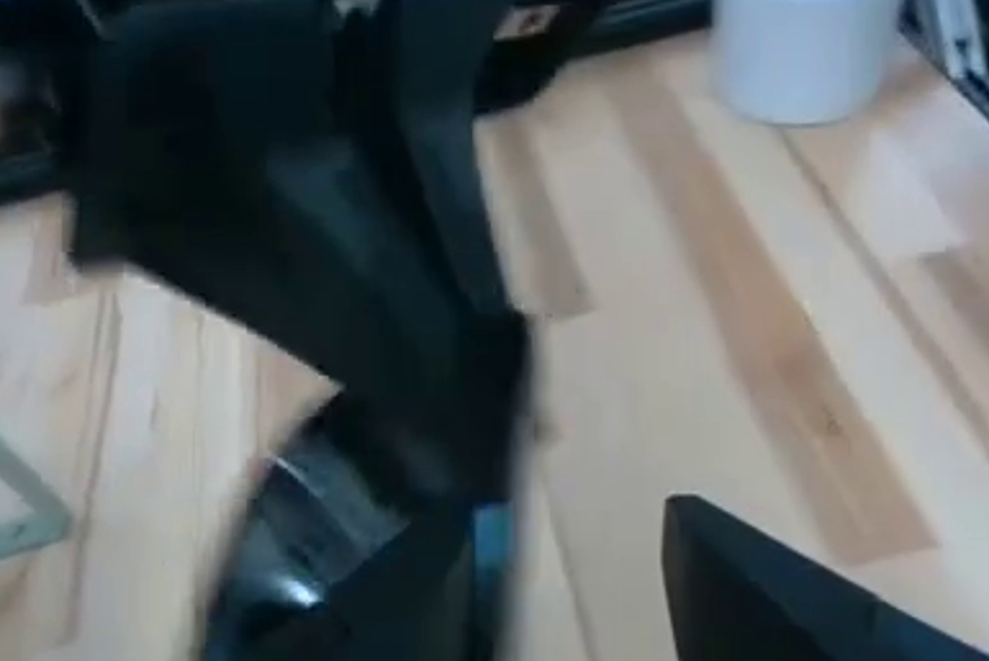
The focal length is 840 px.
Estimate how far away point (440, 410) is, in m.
0.125
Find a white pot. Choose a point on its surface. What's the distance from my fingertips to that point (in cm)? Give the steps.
Where the fingertips would meet: pixel (575, 540), depth: about 11.0 cm
White pot: pixel (805, 39), depth: about 42.1 cm
Forward = object depth - fingertip depth = 42.1 - 11.0 = 31.1 cm
Right of the fingertips: about 14.6 cm
Down from the fingertips: about -19.9 cm
Straight-line distance = sqrt(forward^2 + right^2 + down^2) = sqrt(31.1^2 + 14.6^2 + (-19.9)^2) = 39.7 cm
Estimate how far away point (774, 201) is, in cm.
42.4
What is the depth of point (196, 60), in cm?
10.5
